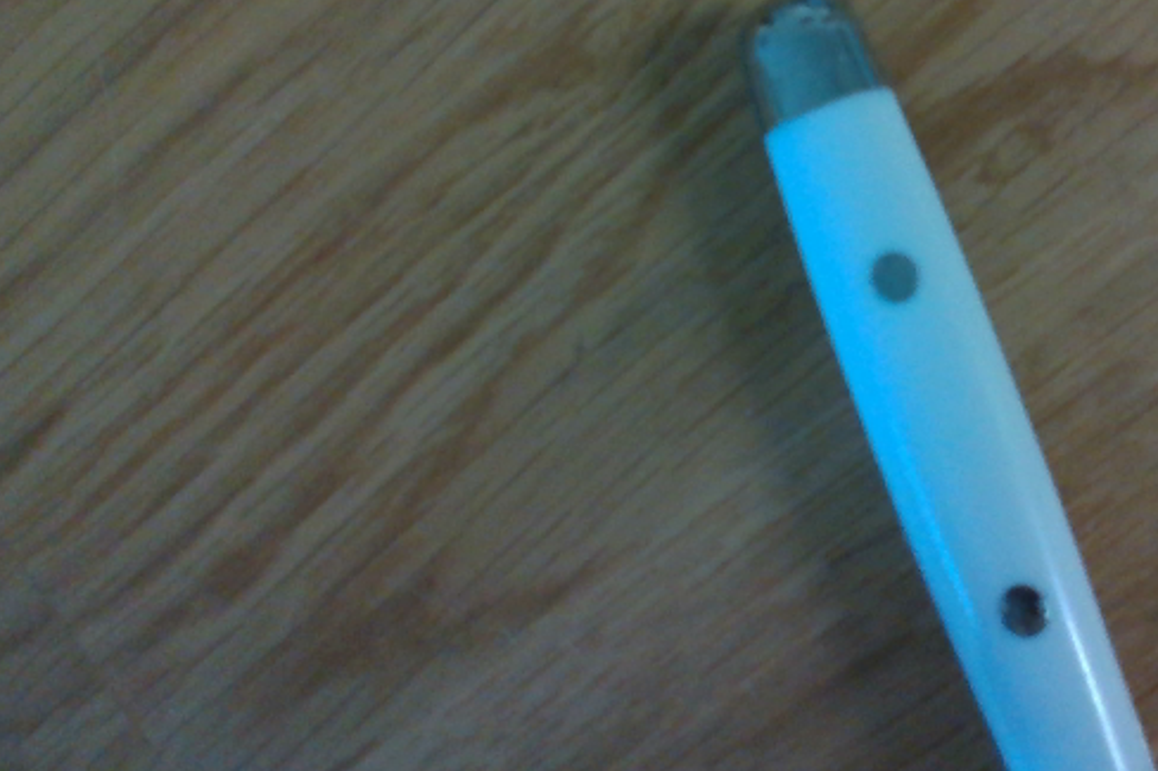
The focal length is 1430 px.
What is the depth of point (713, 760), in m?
0.16
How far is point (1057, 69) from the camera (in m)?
0.16
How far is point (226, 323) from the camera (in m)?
0.16
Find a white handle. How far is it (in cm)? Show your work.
Location: (921, 359)
Edge pixels: (889, 484), (1030, 429)
Apparent size = √((1030 - 889)² + (484 - 429)²) = 151 px
Physical size ≈ 1.5 cm
Depth = focal length · physical size / apparent size = 1430 · 1.5 / 151 = 14.2 cm
